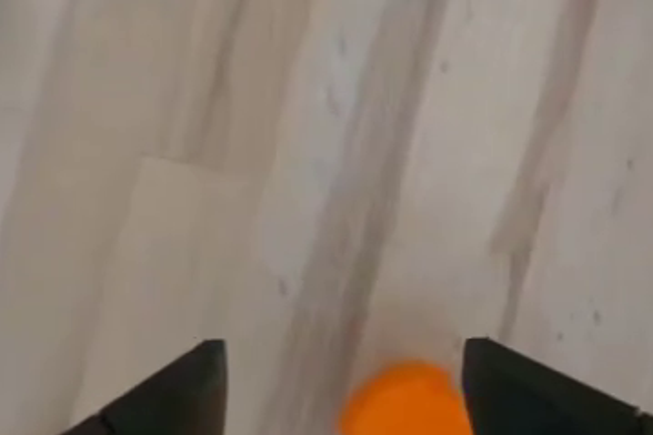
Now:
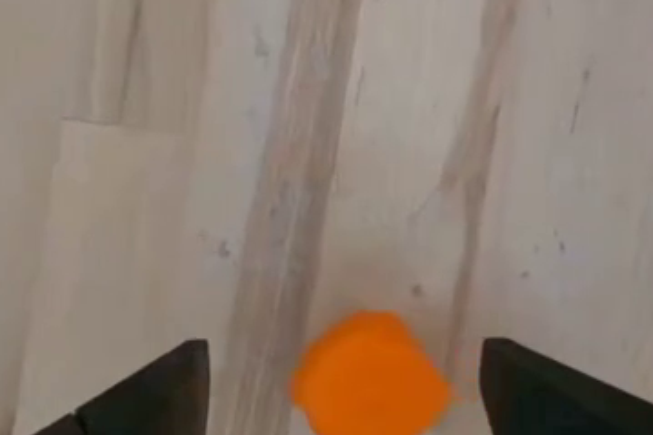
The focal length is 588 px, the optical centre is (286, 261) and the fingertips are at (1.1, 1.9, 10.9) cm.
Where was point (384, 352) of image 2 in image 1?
[431, 401]
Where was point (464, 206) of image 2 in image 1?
[509, 269]
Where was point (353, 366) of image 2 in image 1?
[402, 411]
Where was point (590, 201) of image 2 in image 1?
[625, 277]
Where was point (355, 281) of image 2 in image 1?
[405, 330]
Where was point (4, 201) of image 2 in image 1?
[80, 222]
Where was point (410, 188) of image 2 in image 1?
[459, 248]
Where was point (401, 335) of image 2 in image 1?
[442, 386]
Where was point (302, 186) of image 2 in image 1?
[361, 235]
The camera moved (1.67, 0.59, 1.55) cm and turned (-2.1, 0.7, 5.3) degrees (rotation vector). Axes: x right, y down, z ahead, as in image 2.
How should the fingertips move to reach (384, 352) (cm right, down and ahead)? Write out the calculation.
Same point in image 1: (431, 401)
Lens distortion: small
Corrected for the turn = (431, 401) rotated by (2.1, -0.7, -5.3) degrees = (434, 365)
Disparity in x = 434 − 384 = 50 px
Pixels from centre = 434 − 286 = 148 px
Depth = (focal length × move right − pixels from centre × move ahead) / disparity = (588 × 1.67 − 148 × 1.55) / 50 = (981.96 − 229.4) / 50 = 752.56 / 50 = 15.1 cm
Right of the camera = (x − centre x) × depth / focal length = (384 − 286) × 15.1 / 588 = 2.5 cm
Down from the camera = (y − centre y) × depth / focal length = (352 − 261) × 15.1 / 588 = 2.3 cm
From the fingertips = (right, down, depth) − fingertips = (2.5, 2.3, 15.1) − (1.1, 1.9, 10.9) = (1.4, 0.4, 4.2) cm
Between the fingers? no
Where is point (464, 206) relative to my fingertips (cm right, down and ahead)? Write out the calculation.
Same point in image 1: (509, 269)
Lens distortion: small
Corrected for the turn = (509, 269) rotated by (2.1, -0.7, -5.3) degrees = (500, 227)
Disparity in x = 500 − 464 = 36 px
Pixels from centre = 500 − 286 = 214 px
Depth = (focal length × move right − pixels from centre × move ahead) / disparity = (588 × 1.67 − 214 × 1.55) / 36 = (981.96 − 331.7) / 36 = 650.26 / 36 = 18.1 cm
Right of the camera = (x − centre x) × depth / focal length = (464 − 286) × 18.1 / 588 = 5.5 cm
Down from the camera = (y − centre y) × depth / focal length = (206 − 261) × 18.1 / 588 = -1.7 cm
From the fingertips = (right, down, depth) − fingertips = (5.5, -1.7, 18.1) − (1.1, 1.9, 10.9) = (4.4, -3.6, 7.2) cm
Between the fingers? no
